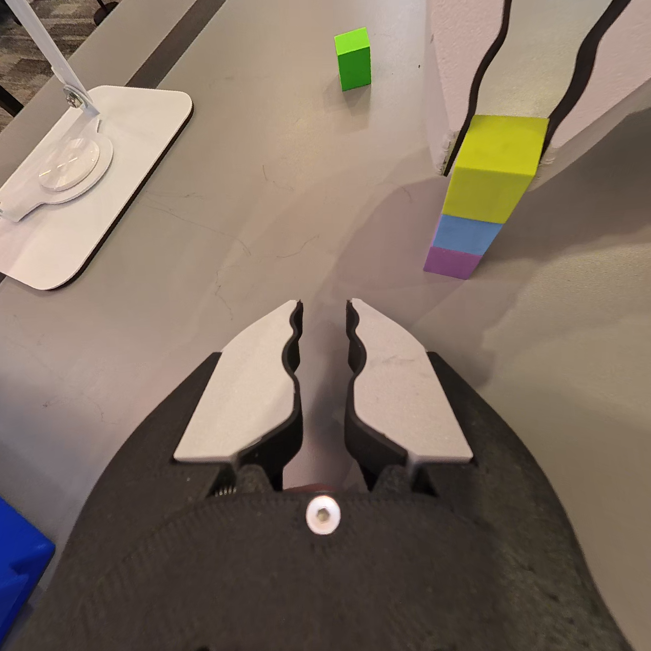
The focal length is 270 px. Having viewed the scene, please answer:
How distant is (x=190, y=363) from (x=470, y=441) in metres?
0.166

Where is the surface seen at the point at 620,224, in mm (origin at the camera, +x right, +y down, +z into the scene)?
(165, -57, 153)

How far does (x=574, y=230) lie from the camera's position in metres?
0.157

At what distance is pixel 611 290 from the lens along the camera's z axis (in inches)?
5.63

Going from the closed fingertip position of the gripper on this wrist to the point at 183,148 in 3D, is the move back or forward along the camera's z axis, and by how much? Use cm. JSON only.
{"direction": "forward", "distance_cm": 10.7}

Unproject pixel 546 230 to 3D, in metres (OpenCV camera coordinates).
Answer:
(0.129, -0.056, 0.160)

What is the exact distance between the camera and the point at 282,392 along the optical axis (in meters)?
0.078

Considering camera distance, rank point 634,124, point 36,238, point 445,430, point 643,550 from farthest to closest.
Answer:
point 36,238 > point 634,124 > point 643,550 > point 445,430

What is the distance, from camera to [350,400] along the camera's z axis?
0.076 meters

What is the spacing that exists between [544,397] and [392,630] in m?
0.137

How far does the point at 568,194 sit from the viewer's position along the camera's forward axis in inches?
6.47

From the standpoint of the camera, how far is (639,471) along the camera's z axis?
118 mm

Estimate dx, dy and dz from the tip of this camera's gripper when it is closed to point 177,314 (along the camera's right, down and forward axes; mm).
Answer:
(-104, 3, 49)

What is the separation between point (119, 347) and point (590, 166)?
32.8cm

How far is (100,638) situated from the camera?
0.037 meters

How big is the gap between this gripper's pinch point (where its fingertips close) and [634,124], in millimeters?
226

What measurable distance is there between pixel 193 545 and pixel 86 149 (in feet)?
1.173

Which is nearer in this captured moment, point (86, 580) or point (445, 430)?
point (86, 580)

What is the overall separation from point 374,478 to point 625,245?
0.603 ft

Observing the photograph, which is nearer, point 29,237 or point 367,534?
point 367,534

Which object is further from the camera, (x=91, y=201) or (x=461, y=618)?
(x=91, y=201)

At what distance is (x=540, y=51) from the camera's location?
0.670 ft

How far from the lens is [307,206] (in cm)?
20.0

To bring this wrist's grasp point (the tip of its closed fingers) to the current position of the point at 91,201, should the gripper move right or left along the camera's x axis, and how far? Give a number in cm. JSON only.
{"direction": "left", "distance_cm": 20.8}

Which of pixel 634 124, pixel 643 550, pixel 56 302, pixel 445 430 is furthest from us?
pixel 56 302

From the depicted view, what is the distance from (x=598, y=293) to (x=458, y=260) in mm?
75

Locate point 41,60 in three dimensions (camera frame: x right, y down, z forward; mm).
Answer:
(-2161, -2012, 2076)
